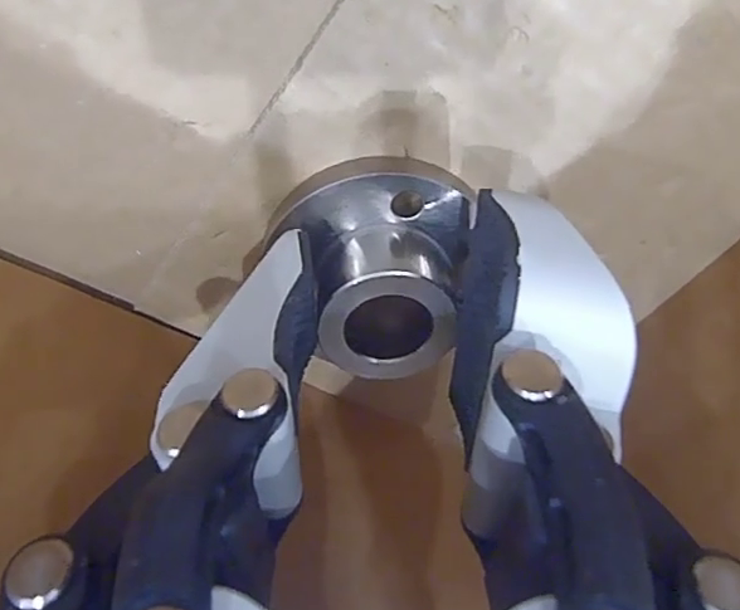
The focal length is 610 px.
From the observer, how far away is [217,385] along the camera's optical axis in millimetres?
95

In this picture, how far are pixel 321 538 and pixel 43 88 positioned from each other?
10.9cm

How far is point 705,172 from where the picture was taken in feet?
0.429

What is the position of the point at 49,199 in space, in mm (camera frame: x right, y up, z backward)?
(-69, 22, -129)

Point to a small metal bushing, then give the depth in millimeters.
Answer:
(358,260), 123 millimeters

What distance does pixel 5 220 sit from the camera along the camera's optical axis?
13.2cm

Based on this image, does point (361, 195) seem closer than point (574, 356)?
No

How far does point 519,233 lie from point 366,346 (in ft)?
0.144

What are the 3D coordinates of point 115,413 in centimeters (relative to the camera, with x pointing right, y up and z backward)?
(-5.3, -2.2, -12.8)

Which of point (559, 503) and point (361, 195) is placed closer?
point (559, 503)

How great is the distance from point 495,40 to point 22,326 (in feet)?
0.366

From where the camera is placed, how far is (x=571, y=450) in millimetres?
80

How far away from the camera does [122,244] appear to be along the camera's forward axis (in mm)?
137

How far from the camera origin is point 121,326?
14.3 centimetres

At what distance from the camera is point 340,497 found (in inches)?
5.87

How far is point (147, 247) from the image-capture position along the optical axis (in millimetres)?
138

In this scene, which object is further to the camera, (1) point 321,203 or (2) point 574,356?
(1) point 321,203

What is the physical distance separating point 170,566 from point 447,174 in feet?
0.286
